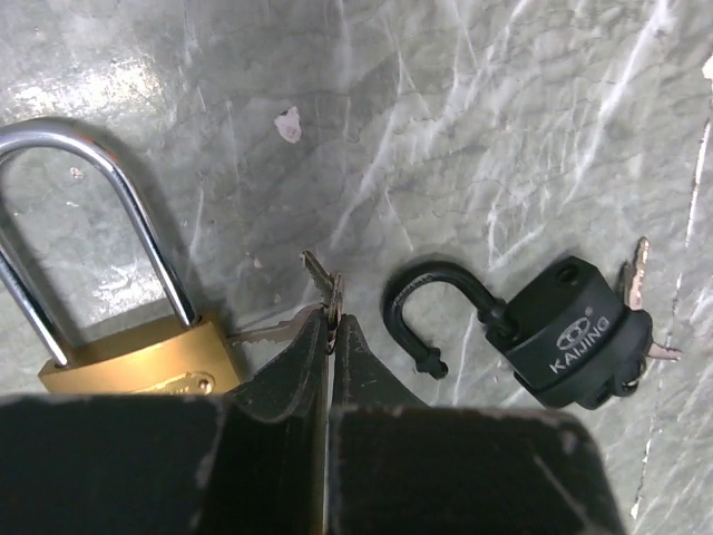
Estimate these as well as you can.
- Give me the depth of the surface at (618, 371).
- 20.1 centimetres or so.
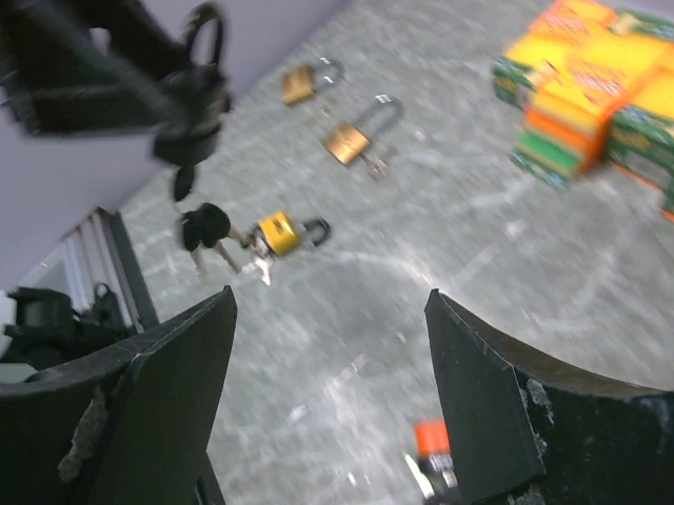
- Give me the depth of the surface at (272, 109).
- 66.9 centimetres or so.
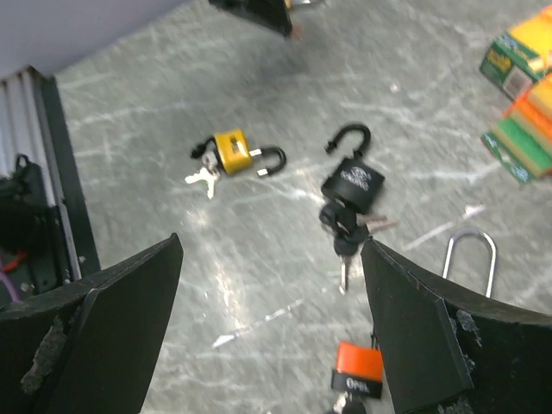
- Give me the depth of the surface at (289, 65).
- 46.9 centimetres or so.
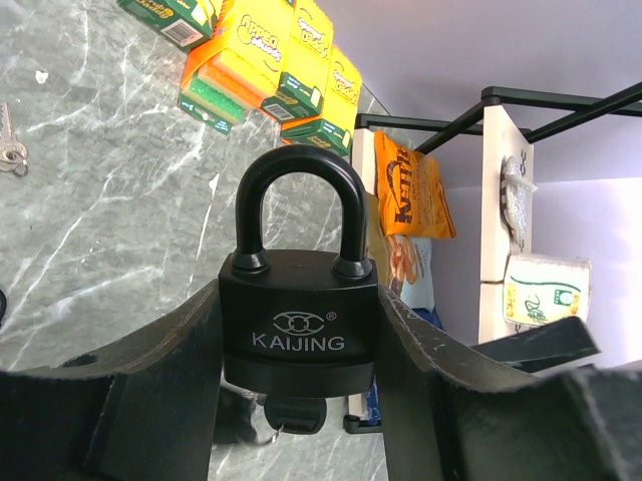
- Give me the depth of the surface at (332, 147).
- 50.8 centimetres or so.
